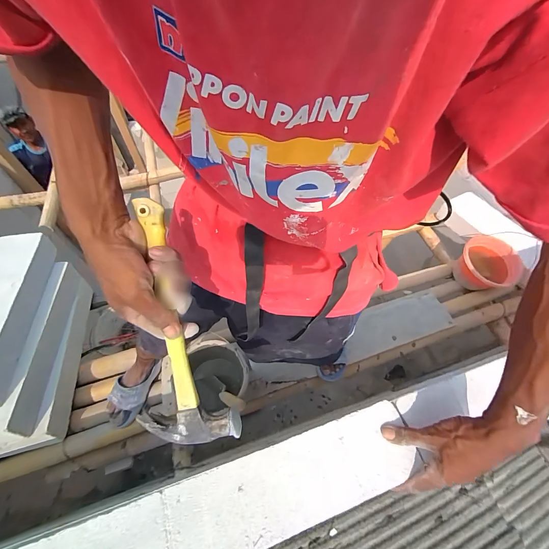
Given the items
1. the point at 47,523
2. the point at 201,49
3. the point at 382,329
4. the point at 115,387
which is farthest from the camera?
the point at 47,523

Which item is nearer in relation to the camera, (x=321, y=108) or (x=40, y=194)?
(x=321, y=108)

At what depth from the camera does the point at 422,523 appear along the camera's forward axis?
5.974 ft

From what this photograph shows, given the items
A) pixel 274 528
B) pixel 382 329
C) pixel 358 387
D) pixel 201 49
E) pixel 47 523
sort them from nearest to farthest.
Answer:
1. pixel 201 49
2. pixel 274 528
3. pixel 382 329
4. pixel 47 523
5. pixel 358 387

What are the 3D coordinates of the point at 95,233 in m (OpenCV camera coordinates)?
(-0.175, -0.040, 0.279)

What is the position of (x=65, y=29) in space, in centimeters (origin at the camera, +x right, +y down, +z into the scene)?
(-12.6, -14.8, 17.3)

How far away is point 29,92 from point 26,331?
84.0 centimetres

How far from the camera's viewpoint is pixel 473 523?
189.7 cm

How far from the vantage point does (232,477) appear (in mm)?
378

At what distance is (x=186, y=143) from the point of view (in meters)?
0.223

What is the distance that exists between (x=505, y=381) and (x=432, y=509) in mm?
2287

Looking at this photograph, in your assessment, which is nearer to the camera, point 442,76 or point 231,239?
point 442,76

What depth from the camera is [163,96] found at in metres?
0.193

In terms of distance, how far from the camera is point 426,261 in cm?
220.3

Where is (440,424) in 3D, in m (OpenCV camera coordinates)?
(0.212, 0.192, 0.364)

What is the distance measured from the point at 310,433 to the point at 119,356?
96.9cm

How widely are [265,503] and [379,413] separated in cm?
19.9

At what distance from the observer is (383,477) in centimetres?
38.6

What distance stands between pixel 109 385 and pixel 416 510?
82.58 inches

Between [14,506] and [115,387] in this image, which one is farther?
[14,506]

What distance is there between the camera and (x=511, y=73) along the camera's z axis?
0.474ft

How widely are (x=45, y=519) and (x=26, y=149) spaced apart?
2190 mm

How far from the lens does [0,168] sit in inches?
64.91
